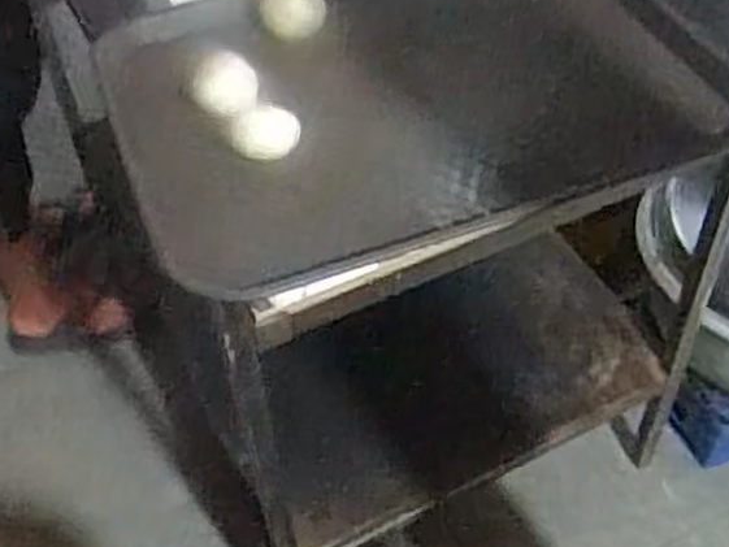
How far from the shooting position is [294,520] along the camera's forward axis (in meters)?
1.179

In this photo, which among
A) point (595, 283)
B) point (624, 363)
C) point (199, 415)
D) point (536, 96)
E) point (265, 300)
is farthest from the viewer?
point (199, 415)

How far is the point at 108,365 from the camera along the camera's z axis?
1749mm

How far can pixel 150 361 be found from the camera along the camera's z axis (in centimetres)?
172.2

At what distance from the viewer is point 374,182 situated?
2.875 feet

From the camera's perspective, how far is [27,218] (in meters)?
1.790

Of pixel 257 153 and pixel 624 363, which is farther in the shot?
pixel 624 363

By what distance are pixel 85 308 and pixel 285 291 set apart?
127.3 centimetres

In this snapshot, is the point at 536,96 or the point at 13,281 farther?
the point at 13,281

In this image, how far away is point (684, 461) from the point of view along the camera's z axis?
1.483 m

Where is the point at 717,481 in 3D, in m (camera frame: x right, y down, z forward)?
(0.554, 0.327, 1.470)

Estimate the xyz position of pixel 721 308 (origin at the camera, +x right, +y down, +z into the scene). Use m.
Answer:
(0.503, 0.050, 1.324)

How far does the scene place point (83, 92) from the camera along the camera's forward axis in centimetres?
163.2

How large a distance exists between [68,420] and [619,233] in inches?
41.56

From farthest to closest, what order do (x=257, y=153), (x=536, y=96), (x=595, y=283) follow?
(x=595, y=283) → (x=536, y=96) → (x=257, y=153)

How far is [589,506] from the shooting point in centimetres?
145.2

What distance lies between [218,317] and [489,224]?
113.3cm

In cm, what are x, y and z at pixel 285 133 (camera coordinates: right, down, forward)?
(-5.8, -10.3, 68.7)

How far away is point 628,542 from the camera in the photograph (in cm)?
141.1

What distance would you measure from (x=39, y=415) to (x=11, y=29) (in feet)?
2.385

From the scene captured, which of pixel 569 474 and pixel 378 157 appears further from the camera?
pixel 569 474

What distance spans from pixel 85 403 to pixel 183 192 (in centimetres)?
104.3

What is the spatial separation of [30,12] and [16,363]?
70.6 centimetres
